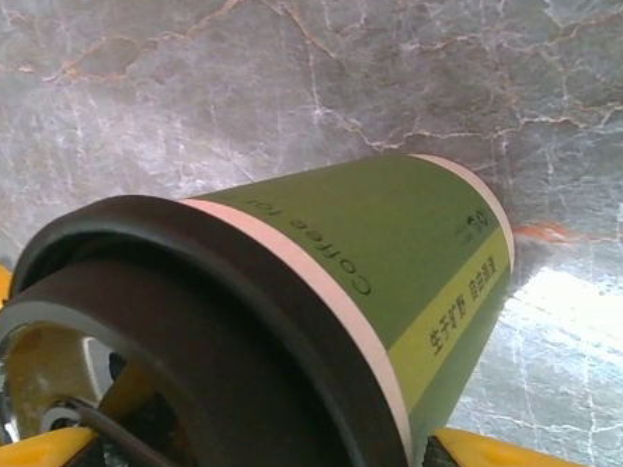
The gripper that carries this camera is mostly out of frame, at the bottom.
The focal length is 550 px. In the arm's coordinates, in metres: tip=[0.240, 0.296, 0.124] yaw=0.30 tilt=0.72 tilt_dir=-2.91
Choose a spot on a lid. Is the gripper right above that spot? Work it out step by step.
Lid: at (229, 379)
Where the gripper would land: (263, 452)
Gap right in the image ≈ 0.004 m
Gap up in the image ≈ 0.023 m
Image right, in the arm's axes = (cos(yaw), sin(yaw)) = (cos(0.30), sin(0.30)) = (0.955, 0.296)
Image up, in the arm's axes = (-sin(yaw), cos(yaw)) = (-0.296, 0.955)
Move = gap right · image right + gap up · image up = 0.004 · (0.955, 0.296) + 0.023 · (-0.296, 0.955) = (-0.003, 0.023) m
Goal = tip + move = (0.240, 0.296) + (-0.003, 0.023) = (0.237, 0.319) m
Length of the move = √((-0.003)² + 0.023²) = 0.023 m
Lined up (within 0.02 m)? 0.023 ≥ 0.02, so no
